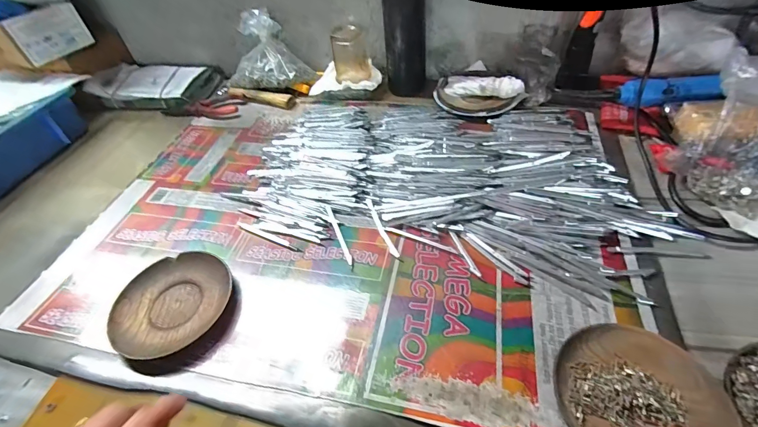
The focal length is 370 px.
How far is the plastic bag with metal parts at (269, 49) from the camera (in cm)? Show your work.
Edges: (230, 77), (316, 77)
Actual size ≈ 15.1 cm
Apparent size = 316 − 230 = 86 px
Distance from the camera = focal length × actual size ÷ apparent size = 370 × 15.1 ÷ 86 = 65.0 cm
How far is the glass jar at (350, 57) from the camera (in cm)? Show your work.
Edges: (346, 24), (355, 83)
Actual size ≈ 10.1 cm
Apparent size = √((355 − 346)² + (83 − 24)²) = 60 px
Distance from the camera = focal length × actual size ÷ apparent size = 370 × 10.1 ÷ 60 = 62.3 cm
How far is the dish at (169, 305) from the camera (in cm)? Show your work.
Edges: (112, 347), (226, 263)
Actual size ≈ 14.4 cm
Apparent size = √((226 − 112)² + (347 − 263)²) = 142 px
Distance from the camera = focal length × actual size ÷ apparent size = 370 × 14.4 ÷ 142 = 37.5 cm
